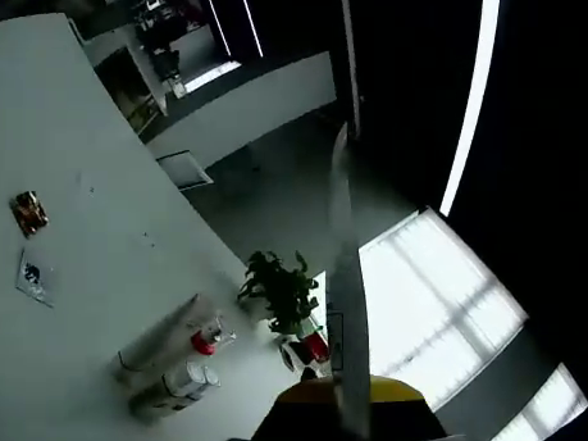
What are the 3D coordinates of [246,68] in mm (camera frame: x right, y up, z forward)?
(-633, 1830, 2877)

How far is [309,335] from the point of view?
1707 mm

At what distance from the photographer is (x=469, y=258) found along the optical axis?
8.046 feet

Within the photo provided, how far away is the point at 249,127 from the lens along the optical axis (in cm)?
305.1

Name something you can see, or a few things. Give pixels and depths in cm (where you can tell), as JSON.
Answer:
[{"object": "white counter", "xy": [39, 368]}, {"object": "silver bottle", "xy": [177, 390], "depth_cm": 23.7}, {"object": "white tube", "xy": [160, 336], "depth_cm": 25.7}, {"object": "potted plant", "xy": [282, 291], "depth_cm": 106.2}, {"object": "red-capped bottle", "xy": [206, 337], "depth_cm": 30.8}]

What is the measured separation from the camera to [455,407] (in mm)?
1666

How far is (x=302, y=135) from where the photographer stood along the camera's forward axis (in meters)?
3.93

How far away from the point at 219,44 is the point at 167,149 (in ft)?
13.93

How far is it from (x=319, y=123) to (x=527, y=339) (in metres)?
4.00

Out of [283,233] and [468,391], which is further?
[283,233]

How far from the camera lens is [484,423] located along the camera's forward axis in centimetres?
146.2

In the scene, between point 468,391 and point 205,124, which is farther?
point 205,124

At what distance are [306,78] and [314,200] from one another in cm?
148.9

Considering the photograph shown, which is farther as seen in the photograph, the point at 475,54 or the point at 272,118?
the point at 272,118

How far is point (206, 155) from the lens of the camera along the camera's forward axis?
3.02 metres

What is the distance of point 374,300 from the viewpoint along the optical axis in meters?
2.51

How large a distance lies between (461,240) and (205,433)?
3020mm

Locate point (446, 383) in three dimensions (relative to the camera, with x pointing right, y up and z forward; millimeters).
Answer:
(1358, -1490, 1852)
